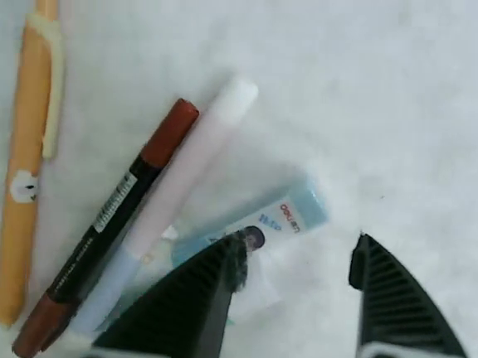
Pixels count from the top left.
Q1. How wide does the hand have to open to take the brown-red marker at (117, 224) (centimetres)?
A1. Maybe 1.6 centimetres.

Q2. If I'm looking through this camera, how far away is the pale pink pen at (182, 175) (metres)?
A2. Looks like 0.156 metres.

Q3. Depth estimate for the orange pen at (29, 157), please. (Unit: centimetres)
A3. Around 15.8 centimetres.

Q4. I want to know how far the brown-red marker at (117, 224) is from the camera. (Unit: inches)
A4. I'd say 6.4 inches.

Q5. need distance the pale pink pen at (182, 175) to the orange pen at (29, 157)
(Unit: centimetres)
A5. Somewhere around 6.5 centimetres.

